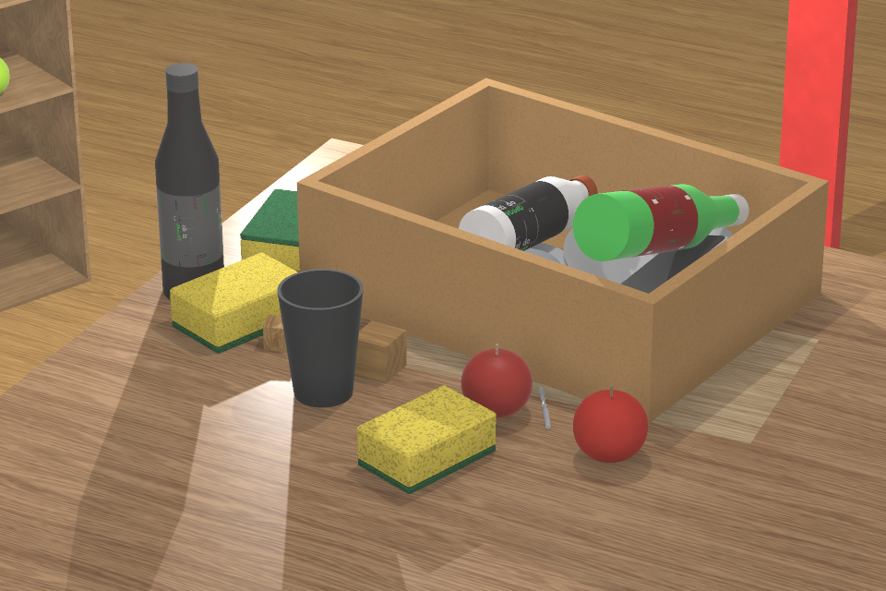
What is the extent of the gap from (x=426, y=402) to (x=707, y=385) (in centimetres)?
27.2

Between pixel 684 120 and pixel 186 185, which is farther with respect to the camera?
pixel 684 120

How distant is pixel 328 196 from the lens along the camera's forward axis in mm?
2491

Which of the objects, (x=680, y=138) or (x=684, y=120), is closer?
(x=680, y=138)

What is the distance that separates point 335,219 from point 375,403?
0.204 metres

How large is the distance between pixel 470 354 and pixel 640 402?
18.8 centimetres

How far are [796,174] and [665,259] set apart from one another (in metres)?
0.156

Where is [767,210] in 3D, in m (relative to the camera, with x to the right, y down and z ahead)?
(0.310, -0.081, 2.546)

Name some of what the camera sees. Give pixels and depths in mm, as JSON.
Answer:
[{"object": "bottle", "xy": [187, 186], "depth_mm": 2491}]

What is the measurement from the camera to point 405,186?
2633mm

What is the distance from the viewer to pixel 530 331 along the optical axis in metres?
2.399

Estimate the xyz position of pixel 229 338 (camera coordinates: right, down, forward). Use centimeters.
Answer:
(-19.8, 4.0, 246.7)

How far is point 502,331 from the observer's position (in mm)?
2420

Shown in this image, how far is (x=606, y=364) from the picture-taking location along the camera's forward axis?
2357mm

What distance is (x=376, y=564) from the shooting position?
7.098 ft

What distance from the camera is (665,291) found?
7.602ft

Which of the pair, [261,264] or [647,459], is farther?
[261,264]

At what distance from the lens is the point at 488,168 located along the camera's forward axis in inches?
108.12
